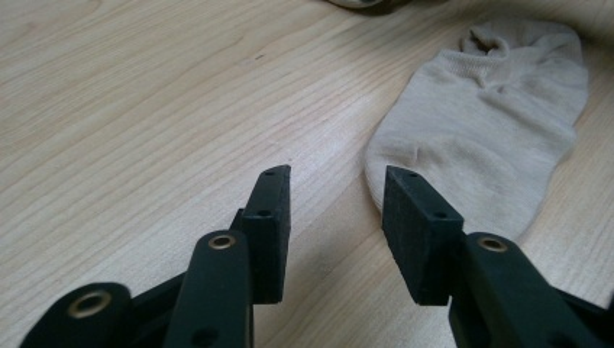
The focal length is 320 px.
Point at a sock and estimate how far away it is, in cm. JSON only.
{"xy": [477, 128], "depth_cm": 16.6}
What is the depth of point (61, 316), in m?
0.052
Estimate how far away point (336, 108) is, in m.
0.171
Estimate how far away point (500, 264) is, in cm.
6.2
